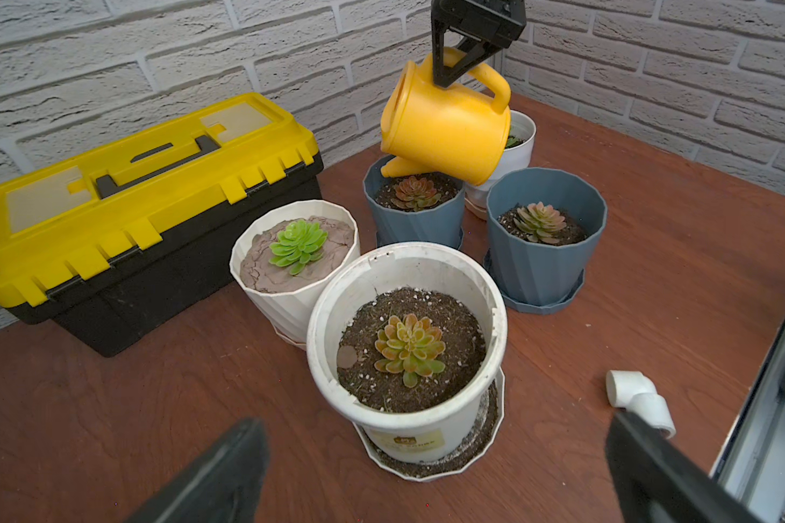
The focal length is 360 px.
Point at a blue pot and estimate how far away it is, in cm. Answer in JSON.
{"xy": [539, 271], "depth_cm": 40.8}
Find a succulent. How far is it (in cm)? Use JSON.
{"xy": [410, 344], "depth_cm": 31.1}
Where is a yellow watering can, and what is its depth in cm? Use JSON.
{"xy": [442, 127], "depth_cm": 35.9}
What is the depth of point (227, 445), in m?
0.081
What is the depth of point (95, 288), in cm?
39.6
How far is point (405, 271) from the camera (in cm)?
37.7
